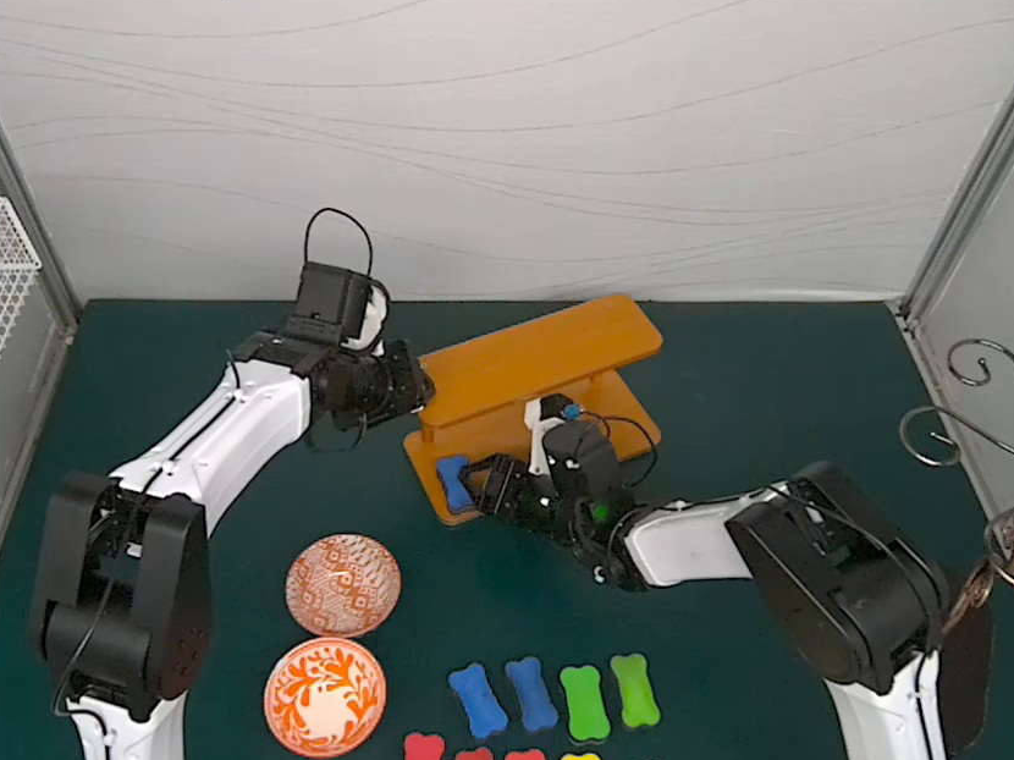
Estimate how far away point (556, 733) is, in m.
0.860
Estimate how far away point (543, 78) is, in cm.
100.9
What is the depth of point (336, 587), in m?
0.959
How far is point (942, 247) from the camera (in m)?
1.172
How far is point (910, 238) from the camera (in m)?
1.189
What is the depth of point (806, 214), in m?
1.172
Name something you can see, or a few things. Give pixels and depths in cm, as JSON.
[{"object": "orange floral pattern bowl", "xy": [325, 698], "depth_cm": 87.9}, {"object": "metal scroll hook stand", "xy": [933, 435], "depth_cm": 69.0}, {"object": "orange geometric pattern bowl", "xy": [340, 584], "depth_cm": 95.9}]
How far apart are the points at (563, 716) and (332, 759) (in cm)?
22.2
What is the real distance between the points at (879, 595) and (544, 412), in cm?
44.9
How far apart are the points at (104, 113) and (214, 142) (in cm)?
12.5
